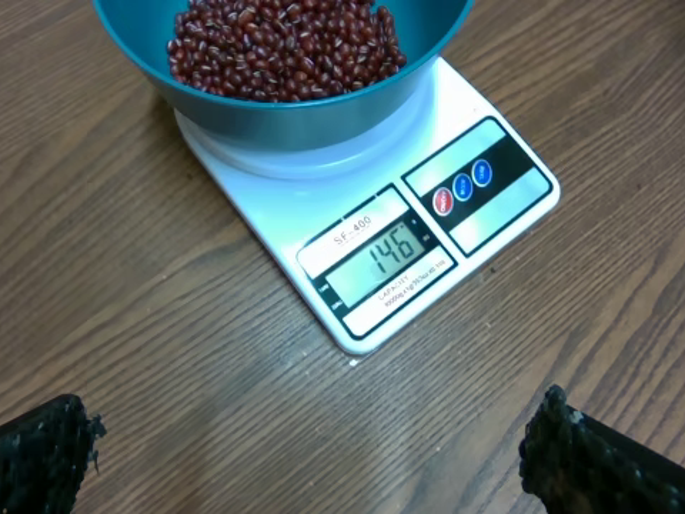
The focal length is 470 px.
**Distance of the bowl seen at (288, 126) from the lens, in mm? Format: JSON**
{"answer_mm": 185}

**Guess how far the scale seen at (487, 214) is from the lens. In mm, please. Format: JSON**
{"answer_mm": 253}

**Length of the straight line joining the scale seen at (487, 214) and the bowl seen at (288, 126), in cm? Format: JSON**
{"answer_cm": 12.3}

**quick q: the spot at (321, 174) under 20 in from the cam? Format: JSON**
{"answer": true}

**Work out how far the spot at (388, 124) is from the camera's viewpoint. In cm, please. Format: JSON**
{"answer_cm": 24.2}

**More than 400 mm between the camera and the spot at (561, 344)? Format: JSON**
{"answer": false}

